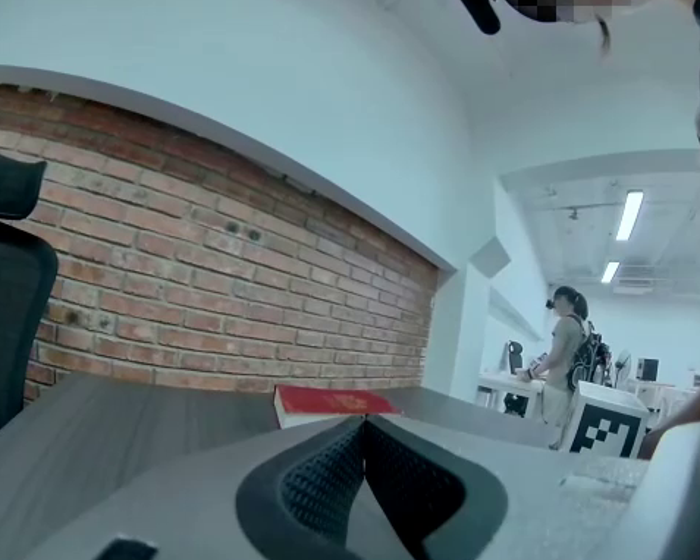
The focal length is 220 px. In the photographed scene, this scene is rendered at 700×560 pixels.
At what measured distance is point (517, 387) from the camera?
1273 millimetres

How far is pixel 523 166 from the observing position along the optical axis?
3.778 ft

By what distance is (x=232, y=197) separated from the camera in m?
0.65

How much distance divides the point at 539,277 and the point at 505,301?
2.48 m

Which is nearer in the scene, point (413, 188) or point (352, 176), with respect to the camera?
point (352, 176)

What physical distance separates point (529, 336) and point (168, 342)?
484.8 cm

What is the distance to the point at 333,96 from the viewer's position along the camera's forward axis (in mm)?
727

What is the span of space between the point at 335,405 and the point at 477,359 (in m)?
1.21

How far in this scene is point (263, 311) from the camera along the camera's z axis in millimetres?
691

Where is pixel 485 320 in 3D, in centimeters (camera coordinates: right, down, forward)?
(91.8, 26.4, 133.6)

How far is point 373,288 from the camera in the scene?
38.94 inches

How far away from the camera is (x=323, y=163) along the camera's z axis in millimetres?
695

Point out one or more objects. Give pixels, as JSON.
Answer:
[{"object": "person", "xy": [567, 349]}]

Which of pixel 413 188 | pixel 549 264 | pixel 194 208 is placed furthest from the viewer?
pixel 549 264

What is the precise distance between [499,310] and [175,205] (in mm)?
2719

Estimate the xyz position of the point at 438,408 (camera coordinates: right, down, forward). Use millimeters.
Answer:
(301, 442, 654)

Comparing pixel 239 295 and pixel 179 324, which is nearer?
pixel 179 324

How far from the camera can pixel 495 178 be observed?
1207mm
